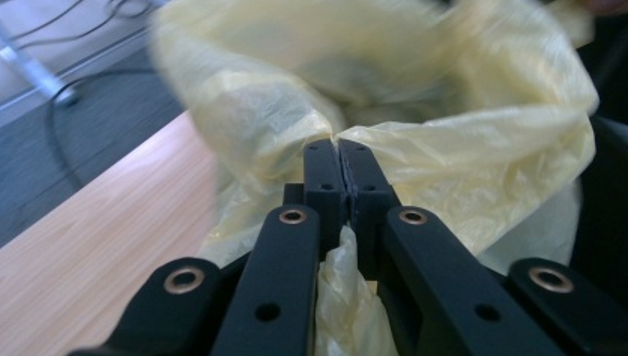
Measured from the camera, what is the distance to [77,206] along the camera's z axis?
445 mm

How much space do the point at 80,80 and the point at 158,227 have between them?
1.393m

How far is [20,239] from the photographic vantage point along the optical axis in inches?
16.42

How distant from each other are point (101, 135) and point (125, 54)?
0.507m

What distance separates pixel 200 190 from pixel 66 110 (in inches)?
49.63

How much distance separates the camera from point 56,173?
3.857 ft

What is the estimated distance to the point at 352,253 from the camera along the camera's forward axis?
0.084 metres

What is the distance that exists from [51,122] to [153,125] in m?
0.407

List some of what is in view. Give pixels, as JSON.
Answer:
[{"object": "film", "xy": [448, 155]}]

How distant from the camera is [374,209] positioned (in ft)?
0.276

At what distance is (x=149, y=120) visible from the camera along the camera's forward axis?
1330 millimetres

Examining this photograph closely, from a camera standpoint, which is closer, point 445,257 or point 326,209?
point 445,257

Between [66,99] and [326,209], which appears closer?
[326,209]

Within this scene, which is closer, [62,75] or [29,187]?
[29,187]

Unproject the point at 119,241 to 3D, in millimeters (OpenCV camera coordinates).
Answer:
(-254, 83, 422)

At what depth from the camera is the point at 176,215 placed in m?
0.445

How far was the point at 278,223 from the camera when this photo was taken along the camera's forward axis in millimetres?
73

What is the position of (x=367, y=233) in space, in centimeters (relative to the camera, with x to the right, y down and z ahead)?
(1.4, 1.5, 8.6)
